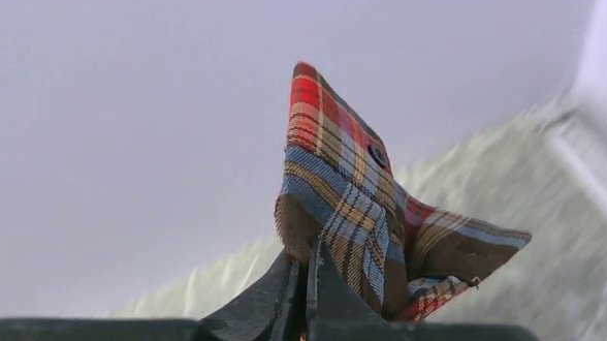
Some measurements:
the plaid cloth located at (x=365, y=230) range from camera (inches) ... 6
left or right from the fingertips to the plaid cloth ... right
